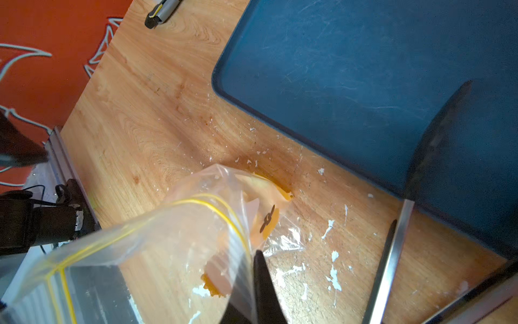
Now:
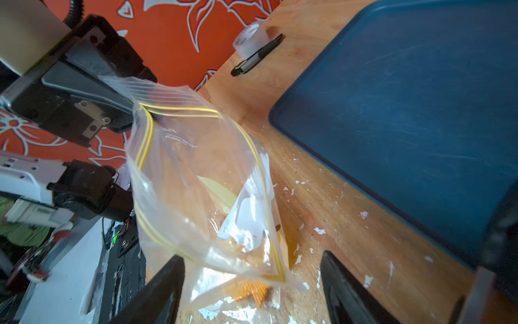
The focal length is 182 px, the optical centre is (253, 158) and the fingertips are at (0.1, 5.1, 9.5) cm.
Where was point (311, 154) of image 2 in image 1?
[266, 122]
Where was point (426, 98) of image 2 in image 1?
[361, 50]
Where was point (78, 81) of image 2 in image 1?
out of view
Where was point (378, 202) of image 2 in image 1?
[330, 158]
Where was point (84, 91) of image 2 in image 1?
out of view
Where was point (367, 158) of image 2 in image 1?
[318, 118]
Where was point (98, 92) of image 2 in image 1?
out of view
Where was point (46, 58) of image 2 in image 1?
out of view
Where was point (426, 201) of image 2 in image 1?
[366, 151]
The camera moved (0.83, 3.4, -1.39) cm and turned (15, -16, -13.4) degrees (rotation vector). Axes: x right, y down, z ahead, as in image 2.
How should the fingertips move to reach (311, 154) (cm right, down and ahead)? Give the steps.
In image 1: (266, 122)
Lens distortion: small, but non-square pixels can throw off triangulation
Depth by eye ≈ 22.7 cm
Right of the camera = (x − centre x) × depth ÷ focal length = (311 − 253) × 22.7 ÷ 182 = 7.2 cm
Down from the camera = (y − centre y) × depth ÷ focal length = (154 − 158) × 22.7 ÷ 182 = -0.5 cm
Offset = (right, down, depth) − fingertips = (7.2, -0.5, 22.7) − (0.1, 5.1, 9.5) = (7.1, -5.6, 13.2) cm
Between the fingers? no
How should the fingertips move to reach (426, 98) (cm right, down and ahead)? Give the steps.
In image 1: (361, 50)
Lens distortion: small, but non-square pixels can throw off triangulation
Depth by eye ≈ 19.1 cm
Right of the camera ≈ 18.3 cm
Down from the camera ≈ -5.8 cm
Offset = (right, down, depth) − fingertips = (18.3, -5.8, 19.1) − (0.1, 5.1, 9.5) = (18.2, -10.9, 9.6) cm
Between the fingers? no
